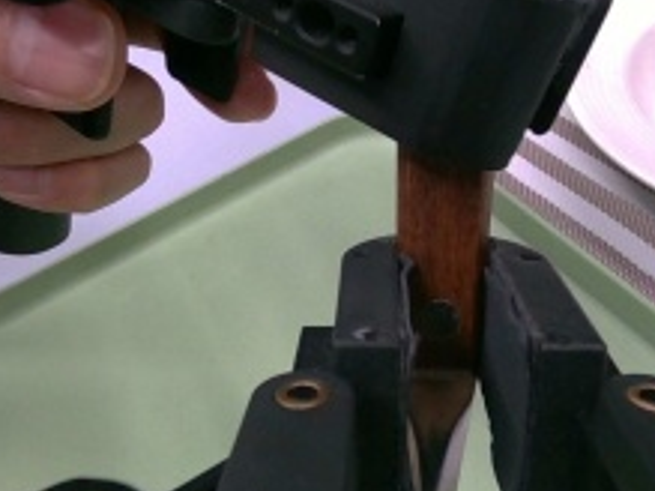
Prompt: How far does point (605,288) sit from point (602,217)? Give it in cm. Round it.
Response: About 5 cm.

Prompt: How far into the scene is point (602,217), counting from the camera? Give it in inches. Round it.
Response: About 10 in.

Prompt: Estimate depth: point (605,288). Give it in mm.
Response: About 225 mm.

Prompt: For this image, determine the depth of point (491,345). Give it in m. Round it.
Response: About 0.08 m.

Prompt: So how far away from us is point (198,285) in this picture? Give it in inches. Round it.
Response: About 11 in.

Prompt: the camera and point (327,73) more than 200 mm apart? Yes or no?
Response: No.

